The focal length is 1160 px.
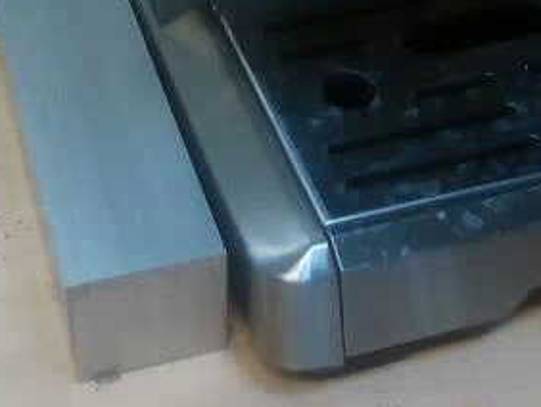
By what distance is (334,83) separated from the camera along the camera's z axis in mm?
397

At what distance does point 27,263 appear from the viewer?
410mm

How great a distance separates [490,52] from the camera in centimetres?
41.0

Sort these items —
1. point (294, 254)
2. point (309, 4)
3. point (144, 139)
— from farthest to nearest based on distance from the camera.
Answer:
point (309, 4), point (144, 139), point (294, 254)

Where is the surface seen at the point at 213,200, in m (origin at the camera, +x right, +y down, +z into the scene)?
(-0.018, -0.001, 0.372)

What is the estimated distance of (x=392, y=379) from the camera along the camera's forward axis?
1.270ft

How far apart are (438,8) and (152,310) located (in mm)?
156

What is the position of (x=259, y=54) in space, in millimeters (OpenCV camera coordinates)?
(-4, -52, 404)

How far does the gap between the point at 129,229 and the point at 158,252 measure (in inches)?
0.51

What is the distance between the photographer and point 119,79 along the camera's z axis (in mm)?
400

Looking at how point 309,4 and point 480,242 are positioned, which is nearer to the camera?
point 480,242

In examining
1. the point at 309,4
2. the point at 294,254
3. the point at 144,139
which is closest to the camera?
the point at 294,254

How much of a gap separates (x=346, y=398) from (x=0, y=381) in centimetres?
11.3

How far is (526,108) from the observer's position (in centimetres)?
39.2

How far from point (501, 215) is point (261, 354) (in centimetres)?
8.7

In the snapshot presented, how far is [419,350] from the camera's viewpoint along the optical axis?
1.296 ft

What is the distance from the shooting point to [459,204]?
0.364m

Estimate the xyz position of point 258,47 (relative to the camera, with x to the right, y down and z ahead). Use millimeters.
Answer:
(-4, -55, 407)

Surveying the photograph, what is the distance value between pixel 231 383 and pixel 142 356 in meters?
0.030

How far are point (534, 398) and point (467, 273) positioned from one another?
0.165 ft

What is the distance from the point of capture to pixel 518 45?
0.414 metres

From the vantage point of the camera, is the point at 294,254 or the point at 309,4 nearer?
the point at 294,254
